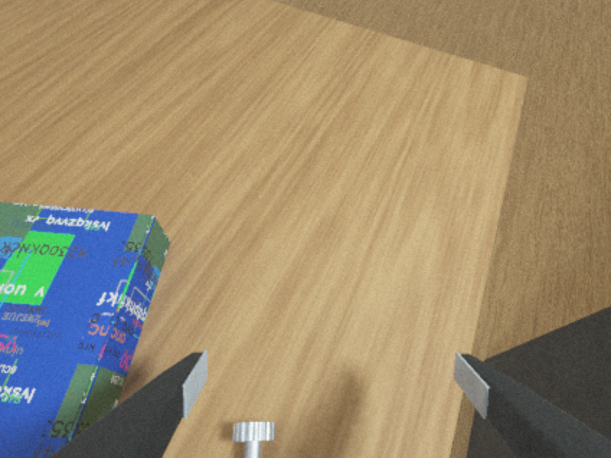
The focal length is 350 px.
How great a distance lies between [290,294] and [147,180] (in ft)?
0.426

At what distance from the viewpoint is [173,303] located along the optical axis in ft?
0.671

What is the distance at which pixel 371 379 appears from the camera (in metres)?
0.186

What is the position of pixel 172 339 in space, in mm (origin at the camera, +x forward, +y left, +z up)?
(194, 72, -59)

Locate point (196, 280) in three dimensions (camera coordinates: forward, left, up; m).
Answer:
(0.212, 0.064, -0.030)

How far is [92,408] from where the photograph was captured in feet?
0.518

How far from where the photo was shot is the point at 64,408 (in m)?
0.149

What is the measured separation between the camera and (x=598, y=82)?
152.0 cm

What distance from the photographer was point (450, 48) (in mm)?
1620

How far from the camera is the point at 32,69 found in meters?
0.305

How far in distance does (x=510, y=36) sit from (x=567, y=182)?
2.998ft

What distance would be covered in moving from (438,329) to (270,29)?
315 mm

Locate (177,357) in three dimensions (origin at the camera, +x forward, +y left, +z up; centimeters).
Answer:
(19.0, 6.7, -6.8)

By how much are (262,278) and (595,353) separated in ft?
1.925

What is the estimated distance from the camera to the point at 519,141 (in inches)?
51.92

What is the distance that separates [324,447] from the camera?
17.0cm
